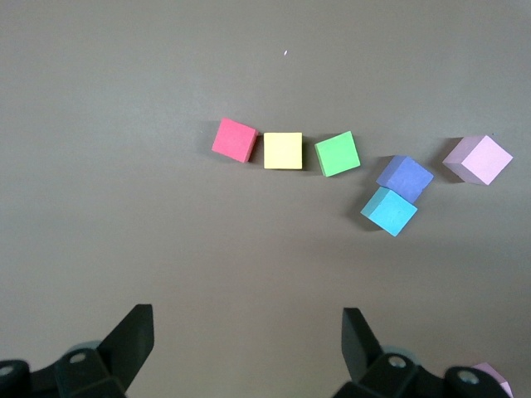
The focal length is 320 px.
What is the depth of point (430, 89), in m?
0.570
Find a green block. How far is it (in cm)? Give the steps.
Position in the image: (338, 157)
Endpoints: (319, 160), (355, 148)
Span in the image = sqrt((355 - 319)^2 + (160 - 148)^2) = 38 px
Physical span: about 6.3 cm
Distance = focal length * physical span / span in the image = 320 * 6.3 / 38 = 53.1 cm
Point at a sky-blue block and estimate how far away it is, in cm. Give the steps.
Position in the image: (387, 209)
Endpoints: (371, 198), (406, 222)
Span in the image = sqrt((406 - 371)^2 + (222 - 198)^2) = 42 px
Physical span: about 7.1 cm
Distance = focal length * physical span / span in the image = 320 * 7.1 / 42 = 54.1 cm
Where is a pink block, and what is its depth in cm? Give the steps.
Position in the image: (235, 140)
Endpoints: (217, 133), (252, 147)
Span in the image = sqrt((252 - 217)^2 + (147 - 133)^2) = 38 px
Physical span: about 6.3 cm
Distance = focal length * physical span / span in the image = 320 * 6.3 / 38 = 53.1 cm
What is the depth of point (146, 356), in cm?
14.3
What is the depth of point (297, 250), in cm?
62.5
